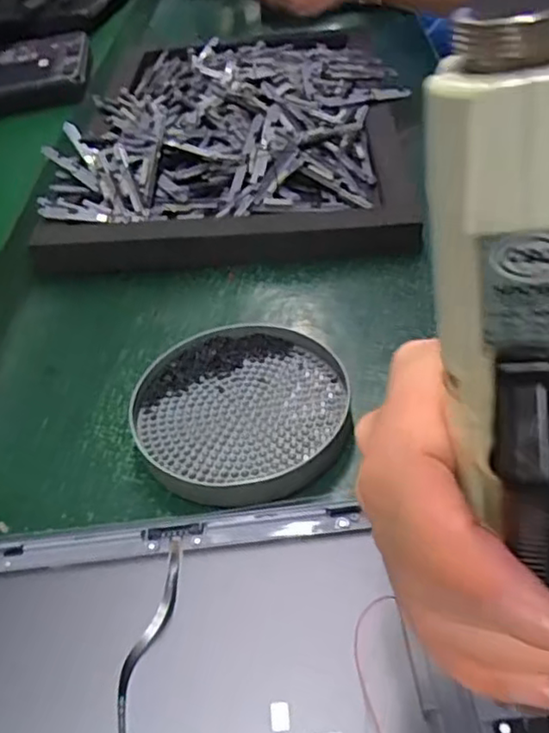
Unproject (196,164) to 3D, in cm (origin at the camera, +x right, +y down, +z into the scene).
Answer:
(-5.8, -15.1, 49.3)

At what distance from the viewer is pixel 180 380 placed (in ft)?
1.218

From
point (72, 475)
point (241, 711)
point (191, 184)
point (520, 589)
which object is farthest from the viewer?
point (191, 184)

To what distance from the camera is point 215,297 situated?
44.0cm

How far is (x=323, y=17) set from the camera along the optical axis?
73.9cm

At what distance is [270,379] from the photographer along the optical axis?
0.368 meters

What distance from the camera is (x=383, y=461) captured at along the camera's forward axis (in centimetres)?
14.0

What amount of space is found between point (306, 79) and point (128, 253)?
0.813 ft

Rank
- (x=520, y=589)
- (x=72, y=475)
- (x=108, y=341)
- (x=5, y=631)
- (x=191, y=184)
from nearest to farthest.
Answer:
(x=520, y=589) < (x=5, y=631) < (x=72, y=475) < (x=108, y=341) < (x=191, y=184)

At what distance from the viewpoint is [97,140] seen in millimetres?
541

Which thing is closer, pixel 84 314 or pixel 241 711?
pixel 241 711

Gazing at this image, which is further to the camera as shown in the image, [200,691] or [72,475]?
[72,475]

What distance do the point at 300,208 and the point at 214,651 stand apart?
32.6cm

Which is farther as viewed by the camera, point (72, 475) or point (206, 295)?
point (206, 295)

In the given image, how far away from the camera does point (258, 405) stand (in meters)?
0.355

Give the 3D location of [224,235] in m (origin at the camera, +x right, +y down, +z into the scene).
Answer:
(-0.034, -0.089, 0.450)

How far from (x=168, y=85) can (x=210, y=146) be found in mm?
157

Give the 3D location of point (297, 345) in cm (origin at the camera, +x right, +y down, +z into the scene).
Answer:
(1.3, -1.2, 38.3)

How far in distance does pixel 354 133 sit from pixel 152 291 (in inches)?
8.77

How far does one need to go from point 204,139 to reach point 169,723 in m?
0.412

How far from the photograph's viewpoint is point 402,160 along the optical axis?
54.0 cm

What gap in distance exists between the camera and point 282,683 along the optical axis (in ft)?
0.776

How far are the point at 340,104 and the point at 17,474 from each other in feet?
1.328
